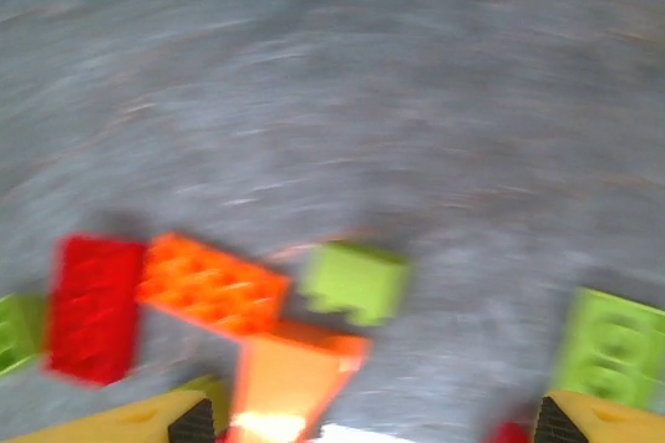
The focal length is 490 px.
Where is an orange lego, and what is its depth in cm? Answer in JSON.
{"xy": [197, 283], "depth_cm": 21.3}
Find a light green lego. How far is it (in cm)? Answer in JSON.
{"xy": [355, 278], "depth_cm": 17.3}
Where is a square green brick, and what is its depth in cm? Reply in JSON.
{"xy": [6, 332], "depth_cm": 22.7}
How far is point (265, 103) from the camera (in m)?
0.216
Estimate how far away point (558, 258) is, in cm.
18.6
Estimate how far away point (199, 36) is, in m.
0.224
